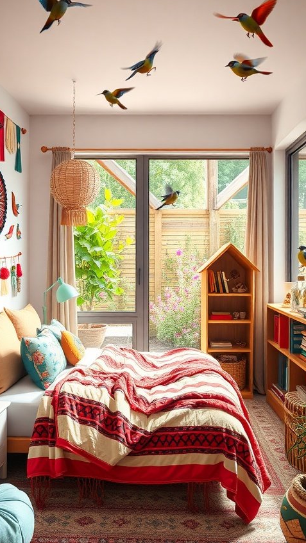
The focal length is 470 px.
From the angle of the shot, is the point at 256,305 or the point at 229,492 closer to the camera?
the point at 229,492

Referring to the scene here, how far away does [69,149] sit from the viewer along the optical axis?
4.87 m

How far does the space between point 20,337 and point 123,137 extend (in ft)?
7.87

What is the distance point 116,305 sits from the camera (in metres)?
5.04

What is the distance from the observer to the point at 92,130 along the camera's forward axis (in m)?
4.90

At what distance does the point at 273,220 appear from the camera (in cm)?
490

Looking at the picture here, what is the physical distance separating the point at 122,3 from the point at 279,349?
297 cm

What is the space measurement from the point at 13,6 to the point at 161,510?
3053mm

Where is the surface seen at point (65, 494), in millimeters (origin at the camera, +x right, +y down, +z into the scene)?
(-515, 1310, 2711)

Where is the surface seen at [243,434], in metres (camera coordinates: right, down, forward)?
(0.49, 0.88, 2.51)

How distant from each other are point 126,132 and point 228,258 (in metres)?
1.70

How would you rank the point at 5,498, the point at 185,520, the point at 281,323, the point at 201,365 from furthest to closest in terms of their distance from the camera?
1. the point at 281,323
2. the point at 201,365
3. the point at 185,520
4. the point at 5,498

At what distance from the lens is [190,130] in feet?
16.1

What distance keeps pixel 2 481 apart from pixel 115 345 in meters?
2.34

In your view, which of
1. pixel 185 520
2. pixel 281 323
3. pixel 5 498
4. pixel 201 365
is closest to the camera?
pixel 5 498

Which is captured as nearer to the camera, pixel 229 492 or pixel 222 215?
pixel 229 492

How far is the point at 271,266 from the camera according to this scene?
493cm

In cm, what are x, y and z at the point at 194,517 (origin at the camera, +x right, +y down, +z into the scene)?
(22, 133, 250)

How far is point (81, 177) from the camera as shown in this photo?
13.1 ft

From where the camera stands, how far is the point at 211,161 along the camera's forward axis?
5.10 meters

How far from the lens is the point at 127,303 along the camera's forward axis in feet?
16.5

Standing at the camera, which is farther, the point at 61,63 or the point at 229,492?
the point at 61,63

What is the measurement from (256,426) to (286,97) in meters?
2.94
